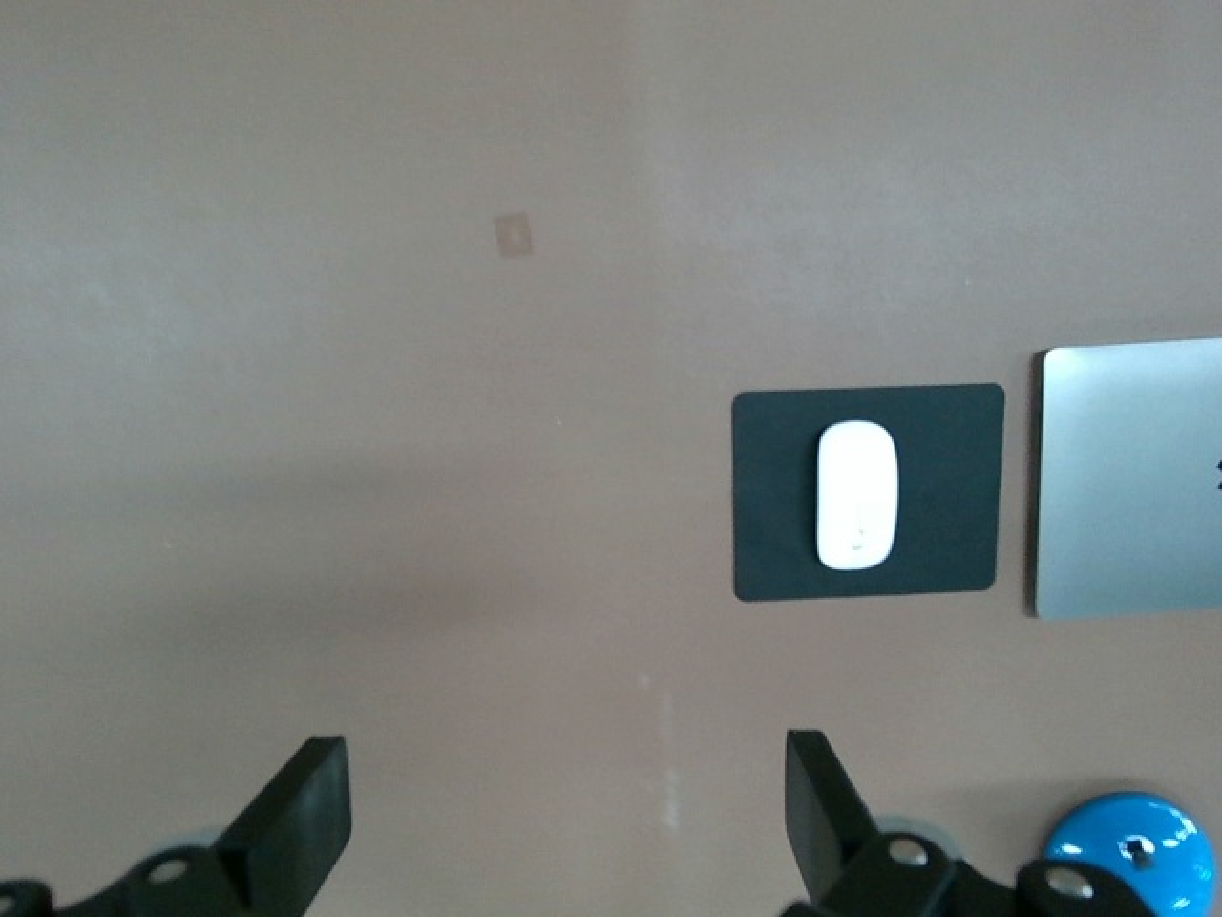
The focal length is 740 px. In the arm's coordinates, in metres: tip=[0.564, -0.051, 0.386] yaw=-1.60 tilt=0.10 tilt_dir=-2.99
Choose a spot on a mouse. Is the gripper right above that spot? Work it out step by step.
Mouse: pixel (860, 467)
Where the gripper would land: (593, 451)
Offset right in the picture ≈ 0.201 m
Offset up in the picture ≈ -0.017 m
Picture right, in the arm's axes = (cos(yaw), sin(yaw)) = (cos(-1.60), sin(-1.60)) = (-0.029, -1.000)
Picture up, in the arm's axes = (-sin(yaw), cos(yaw)) = (1.000, -0.029)
Move = offset right × picture right + offset up × picture up = 0.201 × (-0.029, -1.000) + (-0.017) × (1.000, -0.029) = (-0.023, -0.201) m
Goal = tip + move = (0.564, -0.051) + (-0.023, -0.201) = (0.541, -0.252) m
Length of the move = √((-0.023)² + (-0.201)²) = 0.202 m
Lined up (within 0.02 m)? 0.202 ≥ 0.02, so no
